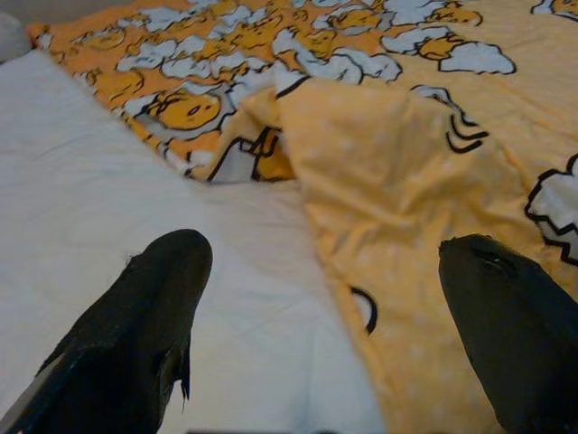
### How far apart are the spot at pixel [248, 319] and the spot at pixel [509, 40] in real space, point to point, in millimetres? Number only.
666

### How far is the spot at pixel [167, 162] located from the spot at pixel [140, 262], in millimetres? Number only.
453

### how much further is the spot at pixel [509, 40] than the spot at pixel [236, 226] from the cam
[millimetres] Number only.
245

